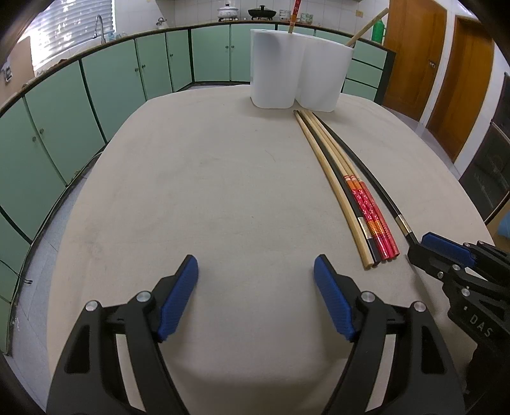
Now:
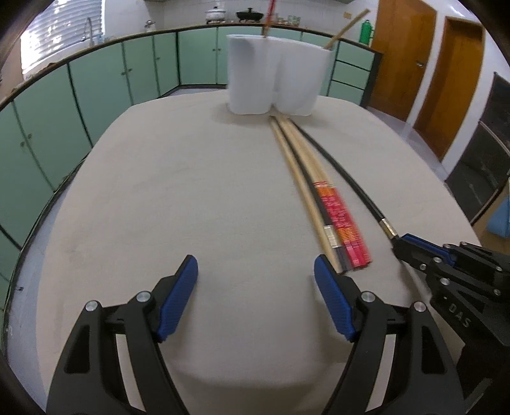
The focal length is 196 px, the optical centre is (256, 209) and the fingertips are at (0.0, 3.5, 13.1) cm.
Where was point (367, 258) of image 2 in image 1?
[395, 251]
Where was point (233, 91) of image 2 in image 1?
[256, 86]
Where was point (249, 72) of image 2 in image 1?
[274, 67]
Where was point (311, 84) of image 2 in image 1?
[334, 80]
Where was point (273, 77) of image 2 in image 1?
[297, 73]
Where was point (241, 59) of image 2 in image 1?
[265, 54]
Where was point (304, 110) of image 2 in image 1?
[327, 106]
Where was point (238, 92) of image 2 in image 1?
[262, 86]
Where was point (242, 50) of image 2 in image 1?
[267, 45]
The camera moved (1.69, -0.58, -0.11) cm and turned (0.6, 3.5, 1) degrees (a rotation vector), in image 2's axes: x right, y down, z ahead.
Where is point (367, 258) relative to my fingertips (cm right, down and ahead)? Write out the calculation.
Same point in image 1: (395, 251)
Lens distortion: too large to triangulate
Depth: about 13.2 cm
Right of the camera: about 8.7 cm
Down from the camera: about 3.8 cm
From the fingertips = (right, down, depth) - fingertips = (8.7, 3.8, 13.2) - (0.0, 3.5, 13.1) = (8.7, 0.3, 0.1) cm
Between the fingers? no
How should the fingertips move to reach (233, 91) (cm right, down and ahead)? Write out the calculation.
Same point in image 1: (256, 86)
Lens distortion: too large to triangulate
Depth: about 24.3 cm
Right of the camera: about -3.3 cm
Down from the camera: about -16.8 cm
From the fingertips = (right, down, depth) - fingertips = (-3.3, -16.8, 24.3) - (0.0, 3.5, 13.1) = (-3.3, -20.3, 11.2) cm
Between the fingers? no
